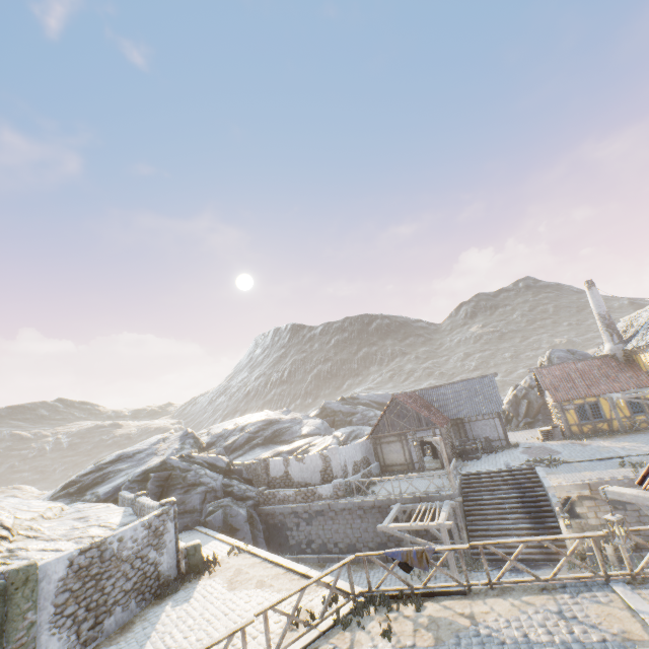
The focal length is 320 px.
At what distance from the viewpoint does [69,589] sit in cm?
1004

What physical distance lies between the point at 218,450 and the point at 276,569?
68.9 ft

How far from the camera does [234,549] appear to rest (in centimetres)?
1605

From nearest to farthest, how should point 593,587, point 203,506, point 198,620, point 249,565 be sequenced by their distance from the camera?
point 593,587
point 198,620
point 249,565
point 203,506

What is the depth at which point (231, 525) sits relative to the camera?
70.7 ft

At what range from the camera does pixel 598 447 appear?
2148 cm

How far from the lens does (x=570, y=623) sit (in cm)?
748

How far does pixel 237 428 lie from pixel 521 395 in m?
31.9

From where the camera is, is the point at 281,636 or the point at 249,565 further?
the point at 249,565

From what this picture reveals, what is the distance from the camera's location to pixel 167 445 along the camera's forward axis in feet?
99.0

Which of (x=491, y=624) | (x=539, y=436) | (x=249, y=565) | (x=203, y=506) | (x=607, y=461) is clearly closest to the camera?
(x=491, y=624)

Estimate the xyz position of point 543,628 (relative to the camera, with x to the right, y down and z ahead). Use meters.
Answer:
(5.05, 7.01, 7.49)

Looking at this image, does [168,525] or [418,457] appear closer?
[168,525]

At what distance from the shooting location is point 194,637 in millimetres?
9758

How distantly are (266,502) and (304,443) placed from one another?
9158 millimetres

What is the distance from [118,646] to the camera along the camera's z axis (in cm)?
1006

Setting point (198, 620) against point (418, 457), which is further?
point (418, 457)

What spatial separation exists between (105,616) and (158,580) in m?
2.34

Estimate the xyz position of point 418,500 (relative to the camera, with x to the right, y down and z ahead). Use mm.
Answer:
(5465, 10251, 18906)

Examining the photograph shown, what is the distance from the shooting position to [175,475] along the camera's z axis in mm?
23578

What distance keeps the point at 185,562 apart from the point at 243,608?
496 cm

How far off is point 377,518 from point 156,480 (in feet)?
50.9

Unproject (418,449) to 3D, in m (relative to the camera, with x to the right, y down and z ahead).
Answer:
(7.16, 9.56, 24.77)
